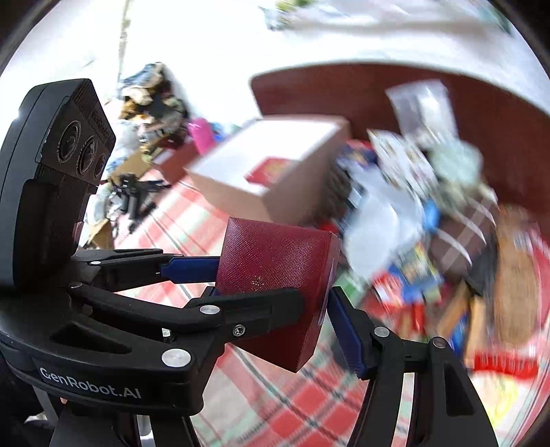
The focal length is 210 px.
Query: Which has the lower depth value, the spot at (x=395, y=245) or the spot at (x=327, y=158)? Format: JSON
Result: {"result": "spot at (x=395, y=245)"}
Query: Which has the lower depth value, the spot at (x=367, y=257) or the spot at (x=251, y=275)? Format: JSON
Result: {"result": "spot at (x=251, y=275)"}
Query: Which has the lower depth value, the spot at (x=238, y=332) or the spot at (x=316, y=61)? Format: JSON
Result: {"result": "spot at (x=238, y=332)"}
Query: depth from camera for the spot at (x=304, y=255)
Report lengths in millimeters. Roughly is fine. Format: JSON
Result: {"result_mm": 105}
Query: What's the length of the vector from the spot at (x=367, y=257) to the spot at (x=251, y=275)? Report lengths in millimeters. Roughly is fine. Format: JSON
Result: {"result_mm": 196}
